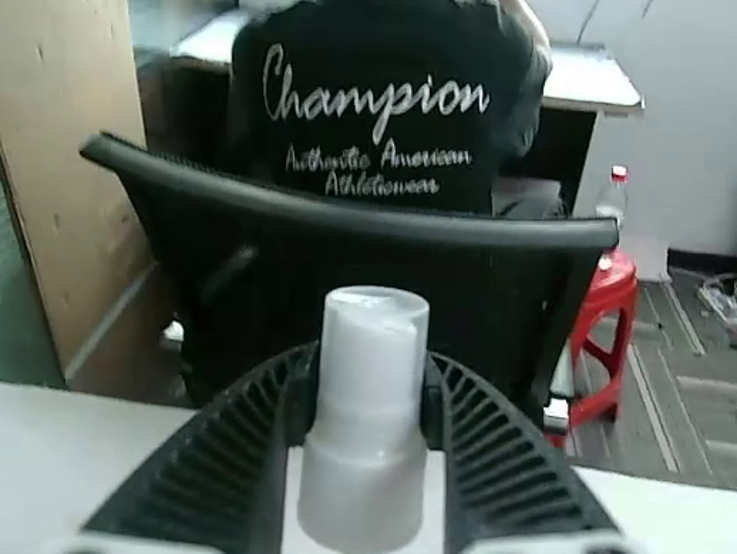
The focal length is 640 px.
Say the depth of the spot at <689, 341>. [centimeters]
195.9 centimeters.
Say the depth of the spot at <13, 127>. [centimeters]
109.0 centimeters.
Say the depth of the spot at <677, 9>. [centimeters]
184.9 centimeters.
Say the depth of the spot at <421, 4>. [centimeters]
73.2 centimeters.
